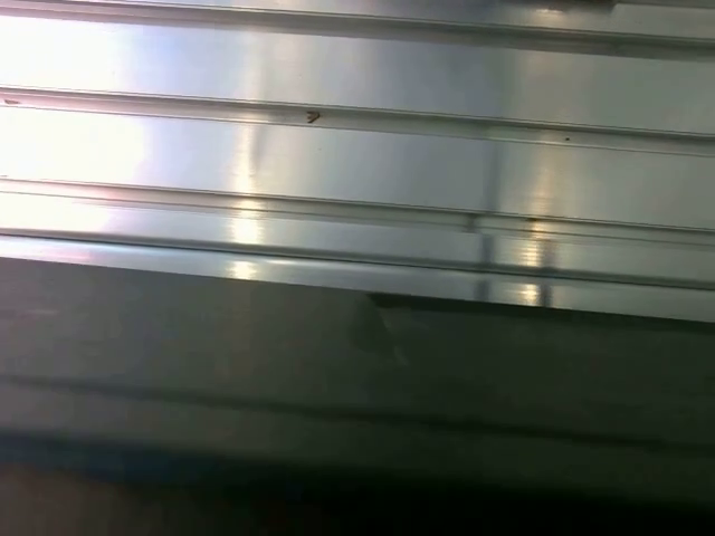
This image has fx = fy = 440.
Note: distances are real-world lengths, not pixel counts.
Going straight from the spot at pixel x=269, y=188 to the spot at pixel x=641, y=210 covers 17 cm.
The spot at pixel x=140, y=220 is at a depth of 21 cm.
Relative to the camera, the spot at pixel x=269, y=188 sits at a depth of 20 cm.
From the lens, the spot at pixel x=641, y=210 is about 20 cm away.
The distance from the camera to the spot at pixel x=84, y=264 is 21 cm.
